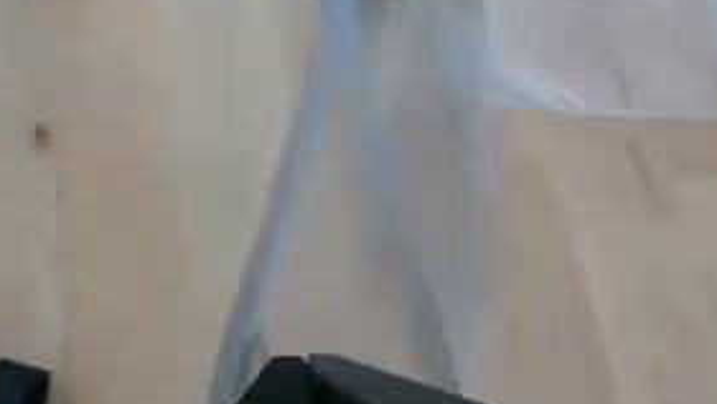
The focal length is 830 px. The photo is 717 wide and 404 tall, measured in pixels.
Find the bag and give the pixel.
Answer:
(359,64)

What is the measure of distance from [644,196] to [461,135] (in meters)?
0.07

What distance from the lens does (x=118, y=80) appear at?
0.996ft

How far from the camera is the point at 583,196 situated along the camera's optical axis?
0.30 metres

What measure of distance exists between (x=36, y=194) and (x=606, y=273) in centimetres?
19.6

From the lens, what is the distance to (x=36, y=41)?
30.7 cm

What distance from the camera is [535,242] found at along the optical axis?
0.962 feet

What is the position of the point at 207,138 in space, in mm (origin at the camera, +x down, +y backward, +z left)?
(-23, -296, 55)

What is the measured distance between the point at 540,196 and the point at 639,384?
71 mm

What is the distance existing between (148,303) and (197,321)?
17mm

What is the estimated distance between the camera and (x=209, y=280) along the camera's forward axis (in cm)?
27.0

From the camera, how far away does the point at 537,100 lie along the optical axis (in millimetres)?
322

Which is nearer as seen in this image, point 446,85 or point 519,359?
point 519,359

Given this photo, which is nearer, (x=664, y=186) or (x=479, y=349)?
(x=479, y=349)

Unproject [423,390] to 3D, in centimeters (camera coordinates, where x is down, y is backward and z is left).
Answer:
(2.1, -9.2, -0.7)

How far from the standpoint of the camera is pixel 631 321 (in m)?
0.28

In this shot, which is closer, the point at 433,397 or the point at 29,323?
the point at 433,397

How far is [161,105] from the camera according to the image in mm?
300
